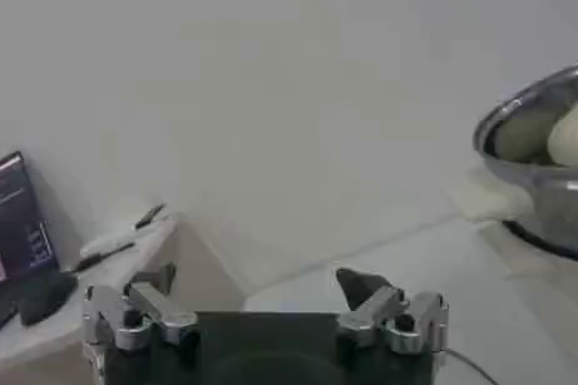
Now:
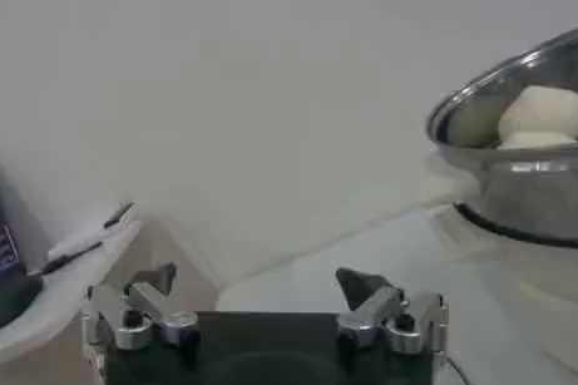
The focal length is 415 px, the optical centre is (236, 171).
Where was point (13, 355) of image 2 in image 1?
[49, 350]
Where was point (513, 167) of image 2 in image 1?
[569, 185]
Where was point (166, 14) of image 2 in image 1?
[203, 19]
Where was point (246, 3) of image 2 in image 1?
[283, 9]
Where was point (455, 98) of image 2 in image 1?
[505, 109]
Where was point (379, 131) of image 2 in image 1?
[415, 140]
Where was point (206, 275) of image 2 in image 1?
[234, 279]
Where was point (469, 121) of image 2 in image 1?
[518, 133]
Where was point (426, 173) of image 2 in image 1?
[473, 187]
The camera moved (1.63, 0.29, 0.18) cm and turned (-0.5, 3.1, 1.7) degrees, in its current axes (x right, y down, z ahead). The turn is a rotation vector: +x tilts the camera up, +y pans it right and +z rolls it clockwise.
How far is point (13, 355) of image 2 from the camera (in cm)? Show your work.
Same point in image 1: (49, 350)
Lens distortion: small
Without the rotation = (49, 350) rotated by (0.5, -3.1, -1.7) degrees = (28, 356)
Parallax in x = 28 - 13 = 15 px
Pixels from centre = 28 - 236 = -208 px
Depth = (focal length × move right - pixels from centre × move ahead) / parallax = (415 × 1.63 - (-208) × 0.18) / 15 = (676.45 - (-37.44)) / 15 = 713.89 / 15 = 47.6 cm
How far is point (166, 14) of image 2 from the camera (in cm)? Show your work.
Same point in image 1: (203, 19)
Lens distortion: small
Without the rotation = (203, 19) rotated by (0.5, -3.1, -1.7) degrees = (176, 15)
Parallax in x = 176 - 166 = 10 px
Pixels from centre = 176 - 236 = -60 px
Depth = (focal length × move right - pixels from centre × move ahead) / parallax = (415 × 1.63 - (-60) × 0.18) / 10 = (676.45 - (-10.8)) / 10 = 687.25 / 10 = 68.7 cm
